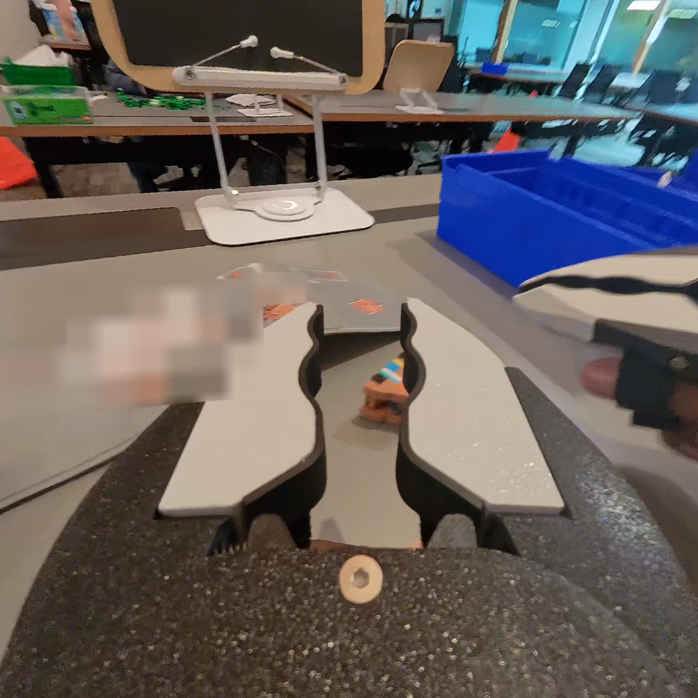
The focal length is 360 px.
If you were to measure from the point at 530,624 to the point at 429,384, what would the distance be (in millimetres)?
49

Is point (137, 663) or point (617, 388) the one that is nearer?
point (137, 663)

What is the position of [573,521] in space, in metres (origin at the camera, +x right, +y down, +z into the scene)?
(0.037, 0.028, 0.060)

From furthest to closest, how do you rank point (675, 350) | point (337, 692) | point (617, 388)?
point (617, 388) > point (675, 350) > point (337, 692)

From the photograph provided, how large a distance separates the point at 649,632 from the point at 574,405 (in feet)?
0.92

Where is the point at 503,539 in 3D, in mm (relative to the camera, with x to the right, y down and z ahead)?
(26, 31, 61)

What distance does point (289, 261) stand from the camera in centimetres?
42.5

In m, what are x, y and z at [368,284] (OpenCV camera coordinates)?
(0.023, -0.072, 0.394)

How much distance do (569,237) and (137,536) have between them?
388mm

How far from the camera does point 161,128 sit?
4.494 feet

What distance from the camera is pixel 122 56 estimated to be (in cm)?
38.6

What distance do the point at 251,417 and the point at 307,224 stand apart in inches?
17.95

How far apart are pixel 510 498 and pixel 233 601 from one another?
4.6 centimetres

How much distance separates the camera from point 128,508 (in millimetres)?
66

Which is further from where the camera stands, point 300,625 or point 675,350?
point 675,350

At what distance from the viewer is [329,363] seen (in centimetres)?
30.5

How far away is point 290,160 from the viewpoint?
259.0cm

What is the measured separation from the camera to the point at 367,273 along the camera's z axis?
1.365 feet

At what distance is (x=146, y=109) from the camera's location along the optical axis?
1550 millimetres

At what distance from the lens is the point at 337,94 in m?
0.49

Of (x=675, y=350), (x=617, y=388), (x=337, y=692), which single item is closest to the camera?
(x=337, y=692)

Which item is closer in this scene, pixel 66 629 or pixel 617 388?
pixel 66 629

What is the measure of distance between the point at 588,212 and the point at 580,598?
58.1 centimetres
